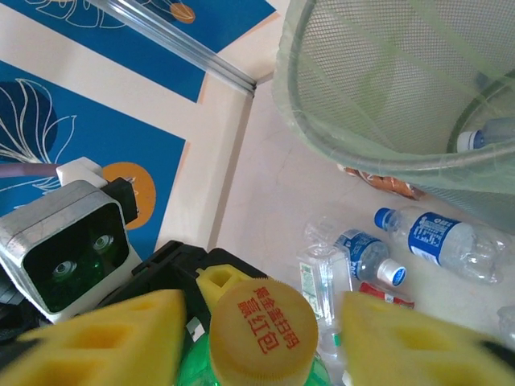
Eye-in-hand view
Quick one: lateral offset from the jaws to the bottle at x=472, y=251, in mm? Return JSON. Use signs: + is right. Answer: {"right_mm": 216}
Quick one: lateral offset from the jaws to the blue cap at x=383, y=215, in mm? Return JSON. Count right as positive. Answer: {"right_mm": 171}
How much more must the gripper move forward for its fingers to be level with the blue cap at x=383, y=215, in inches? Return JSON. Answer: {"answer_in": 12.0}
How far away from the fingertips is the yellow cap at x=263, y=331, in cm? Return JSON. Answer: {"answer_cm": 1.3}
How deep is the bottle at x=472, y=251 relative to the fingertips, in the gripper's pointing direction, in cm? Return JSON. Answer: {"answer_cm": 19.0}
